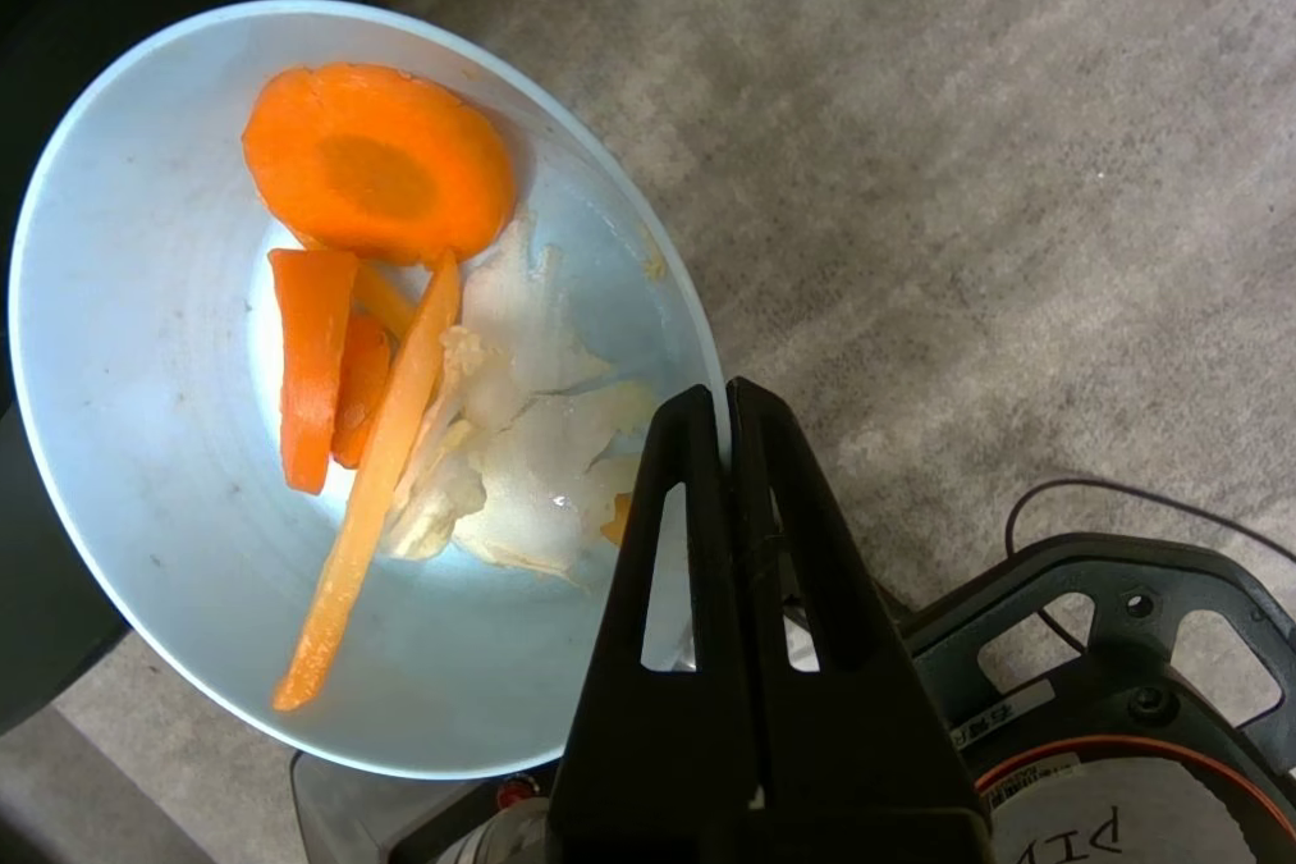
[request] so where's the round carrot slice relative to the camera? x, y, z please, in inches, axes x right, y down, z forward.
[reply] [-1.8, -1.8, 5.3]
